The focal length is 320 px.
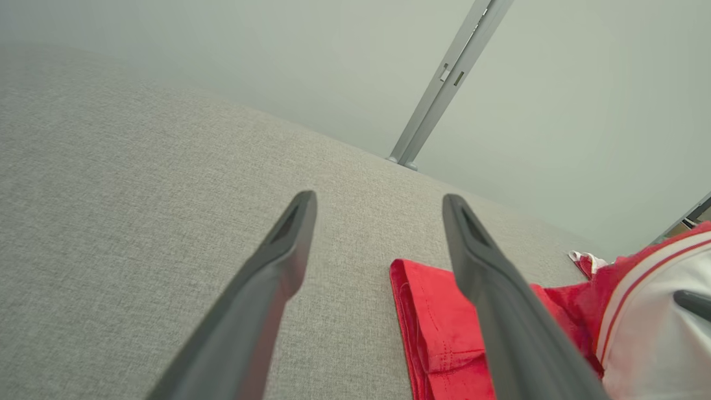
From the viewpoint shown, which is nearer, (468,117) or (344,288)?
(344,288)

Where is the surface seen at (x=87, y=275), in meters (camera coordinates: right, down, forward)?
(-0.151, 0.043, 0.181)

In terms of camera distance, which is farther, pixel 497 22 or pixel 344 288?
pixel 497 22

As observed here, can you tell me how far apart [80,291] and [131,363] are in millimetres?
51

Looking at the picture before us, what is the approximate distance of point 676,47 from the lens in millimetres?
621

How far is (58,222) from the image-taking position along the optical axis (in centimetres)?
19.5

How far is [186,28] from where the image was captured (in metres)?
0.545

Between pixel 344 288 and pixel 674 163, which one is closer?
pixel 344 288

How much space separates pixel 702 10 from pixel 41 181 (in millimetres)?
1077

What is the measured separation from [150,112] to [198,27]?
0.325m

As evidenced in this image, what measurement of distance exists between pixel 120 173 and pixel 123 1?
45.2 cm

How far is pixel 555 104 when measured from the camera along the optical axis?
2.288 ft

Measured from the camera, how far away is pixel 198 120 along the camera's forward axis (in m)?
0.337

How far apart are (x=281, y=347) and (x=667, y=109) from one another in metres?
0.993

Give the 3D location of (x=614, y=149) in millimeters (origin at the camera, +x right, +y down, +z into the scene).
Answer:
(658, -128, 759)

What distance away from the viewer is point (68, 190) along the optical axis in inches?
8.40

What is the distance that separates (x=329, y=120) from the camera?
680mm

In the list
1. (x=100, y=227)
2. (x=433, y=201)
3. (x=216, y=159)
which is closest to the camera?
(x=100, y=227)

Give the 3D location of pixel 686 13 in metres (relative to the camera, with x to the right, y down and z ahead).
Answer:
(0.692, -0.391, 0.581)

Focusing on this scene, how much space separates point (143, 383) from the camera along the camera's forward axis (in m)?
0.159

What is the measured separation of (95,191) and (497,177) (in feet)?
2.626

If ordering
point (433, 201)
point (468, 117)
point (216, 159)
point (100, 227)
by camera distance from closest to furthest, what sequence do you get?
point (100, 227)
point (216, 159)
point (433, 201)
point (468, 117)

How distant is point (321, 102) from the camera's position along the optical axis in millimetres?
652
